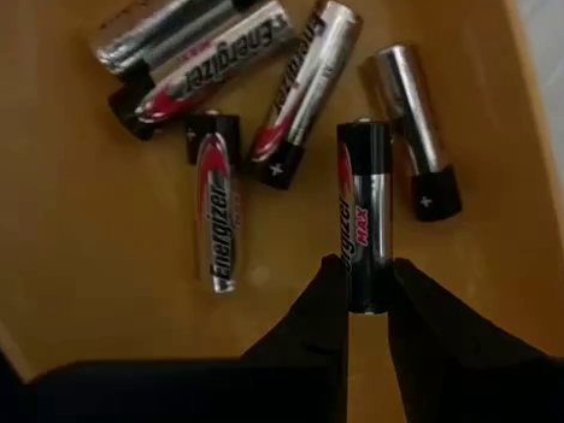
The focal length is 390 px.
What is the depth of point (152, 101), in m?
0.10
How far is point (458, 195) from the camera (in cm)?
12.0
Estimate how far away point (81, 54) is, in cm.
10.9
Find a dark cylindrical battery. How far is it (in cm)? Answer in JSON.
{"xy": [212, 127], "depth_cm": 10.6}
